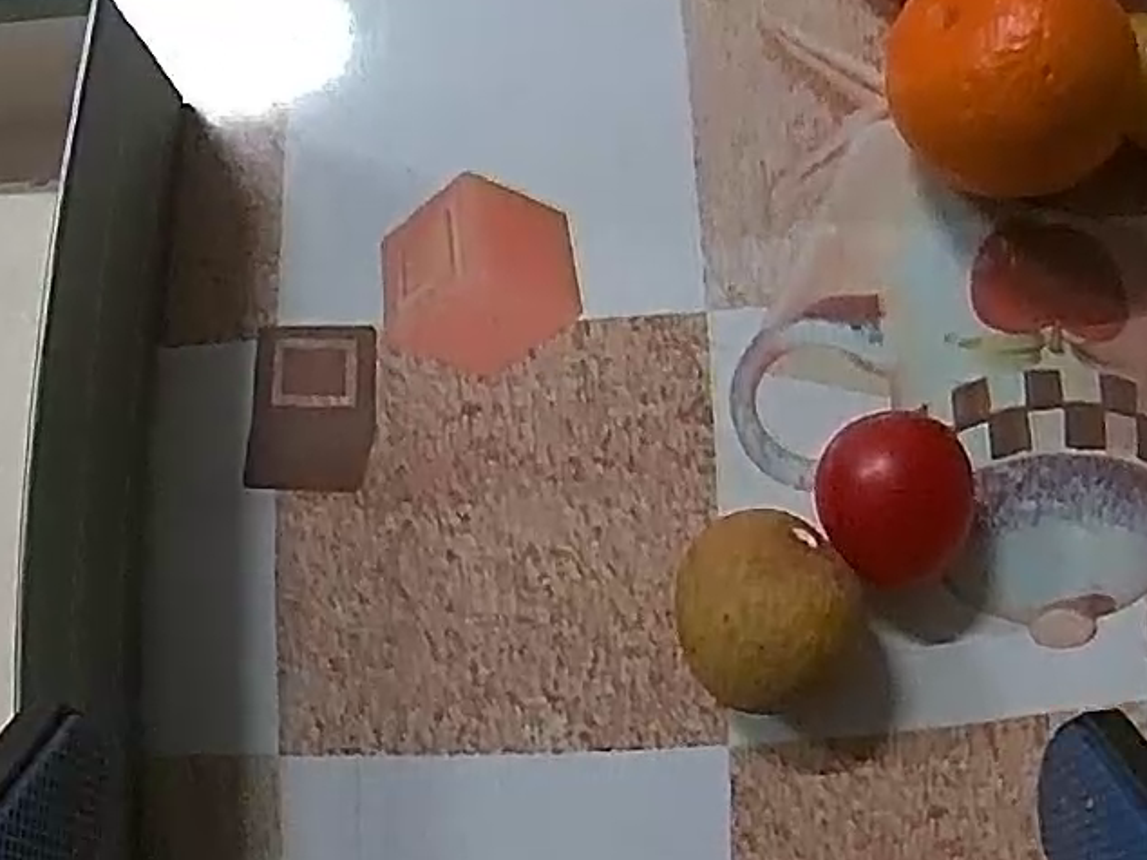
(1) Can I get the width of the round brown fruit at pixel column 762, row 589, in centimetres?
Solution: Somewhere near 2.4 cm.
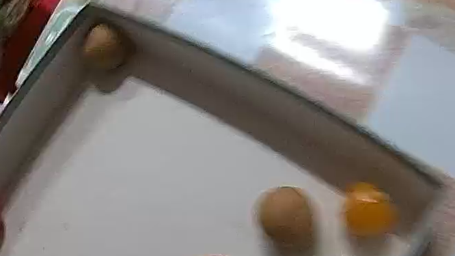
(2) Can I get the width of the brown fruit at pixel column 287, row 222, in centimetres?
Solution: Somewhere near 2.2 cm.
